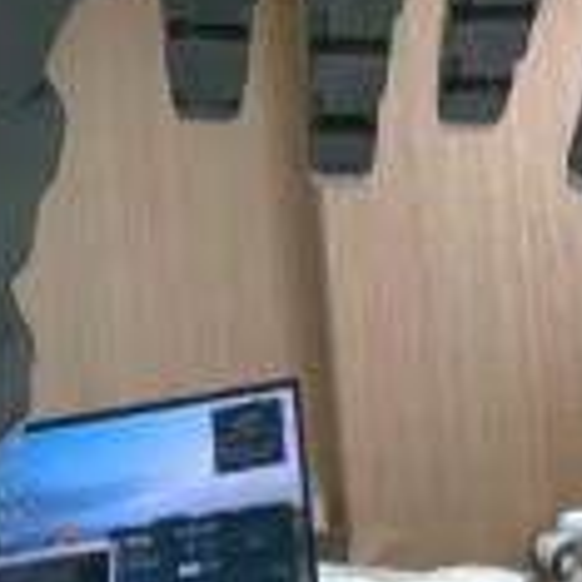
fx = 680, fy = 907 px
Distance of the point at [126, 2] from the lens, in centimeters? 294.0 cm
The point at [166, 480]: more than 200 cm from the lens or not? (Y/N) N
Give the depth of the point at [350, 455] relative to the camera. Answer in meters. 2.571 m
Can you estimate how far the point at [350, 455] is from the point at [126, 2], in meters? 1.686 m
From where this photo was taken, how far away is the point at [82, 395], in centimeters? 271.3 cm
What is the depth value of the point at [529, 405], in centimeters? 269.7 cm
